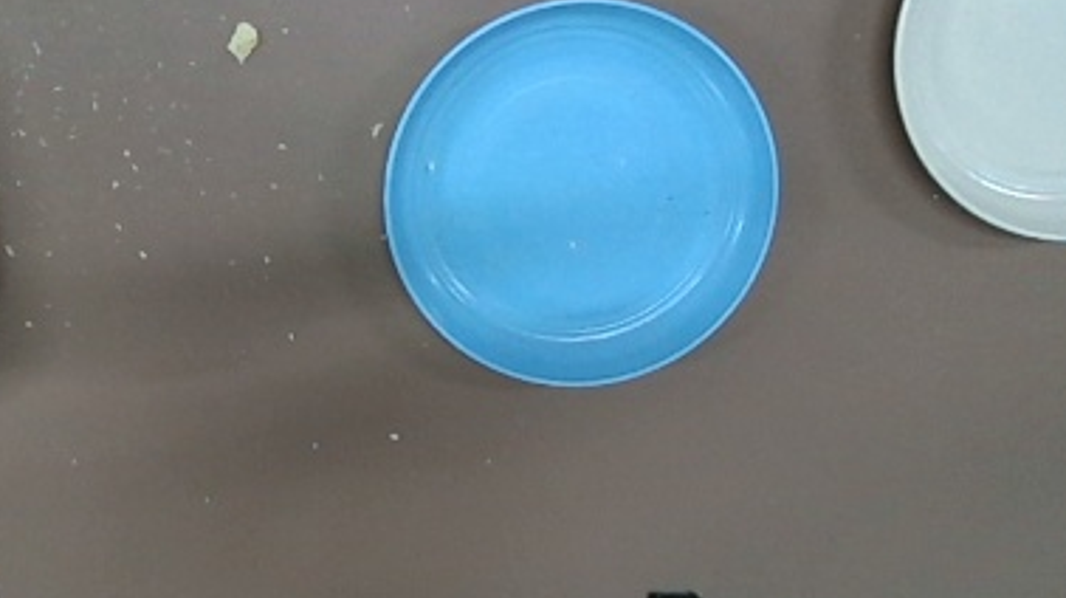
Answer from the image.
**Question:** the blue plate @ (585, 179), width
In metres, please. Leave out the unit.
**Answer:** 0.199

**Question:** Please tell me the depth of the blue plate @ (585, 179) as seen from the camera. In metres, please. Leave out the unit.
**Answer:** 0.564

